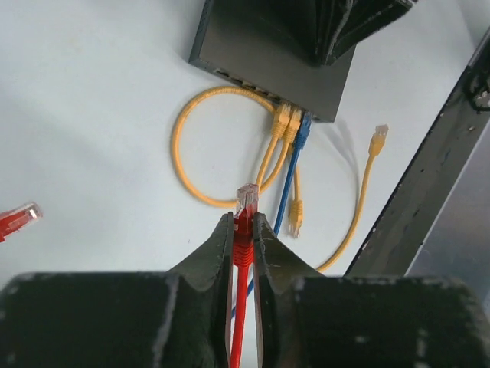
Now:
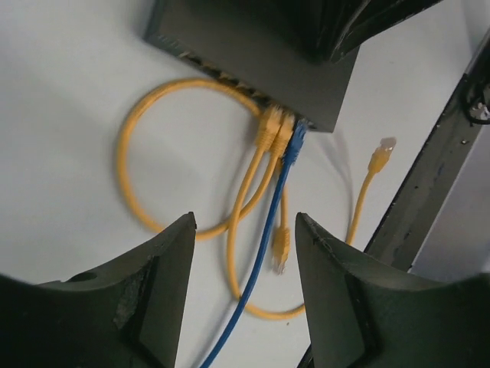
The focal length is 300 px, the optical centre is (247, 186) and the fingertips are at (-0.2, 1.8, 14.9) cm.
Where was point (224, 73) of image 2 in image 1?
[245, 81]
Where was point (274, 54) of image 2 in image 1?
[282, 65]
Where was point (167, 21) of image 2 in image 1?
[204, 48]
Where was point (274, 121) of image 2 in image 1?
[285, 115]
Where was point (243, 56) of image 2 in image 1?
[258, 68]
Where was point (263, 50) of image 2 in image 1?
[274, 63]
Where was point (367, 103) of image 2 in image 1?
[367, 97]
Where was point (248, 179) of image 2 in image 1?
[266, 160]
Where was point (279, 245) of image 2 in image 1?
[294, 214]
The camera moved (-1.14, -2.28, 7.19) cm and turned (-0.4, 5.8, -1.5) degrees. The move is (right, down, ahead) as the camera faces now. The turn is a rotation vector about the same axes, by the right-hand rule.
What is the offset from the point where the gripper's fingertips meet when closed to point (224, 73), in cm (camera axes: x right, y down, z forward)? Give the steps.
In image 1: (245, 81)
Lens distortion: small
Corrected for the turn = (245, 81) rotated by (0.4, -5.8, 1.5) degrees = (217, 78)
Disparity in x = 217 - 224 = -7 px, too small to triangulate
Depth by eye ≈ 19.0 cm
Right of the camera = (x - centre x) * depth / focal length = (224 - 247) * 19.0 / 300 = -1.5 cm
Down from the camera = (y - centre y) * depth / focal length = (73 - 186) * 19.0 / 300 = -7.2 cm
From the fingertips = (right, down, depth) - fingertips = (-1.5, -7.2, 19.0) - (-0.2, 1.8, 14.9) = (-1.3, -9.0, 4.1) cm
Between the fingers? no
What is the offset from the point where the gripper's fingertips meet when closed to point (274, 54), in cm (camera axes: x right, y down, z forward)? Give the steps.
In image 1: (282, 65)
Lens distortion: small
Corrected for the turn = (282, 65) rotated by (0.4, -5.8, 1.5) degrees = (255, 64)
Disparity in x = 255 - 274 = -19 px
Pixels from centre = 255 - 247 = 8 px
Depth = (focal length * move right - pixels from centre * move ahead) / disparity = (300 * (-1.14) - 8 * 7.19) / (-19) = (-342 - 57.52) / (-19) = -399.52 / (-19) = 21.0 cm
Right of the camera = (x - centre x) * depth / focal length = (274 - 247) * 21.0 / 300 = 1.9 cm
Down from the camera = (y - centre y) * depth / focal length = (54 - 186) * 21.0 / 300 = -9.2 cm
From the fingertips = (right, down, depth) - fingertips = (1.9, -9.2, 21.0) - (-0.2, 1.8, 14.9) = (2.1, -11.0, 6.1) cm
Between the fingers? no
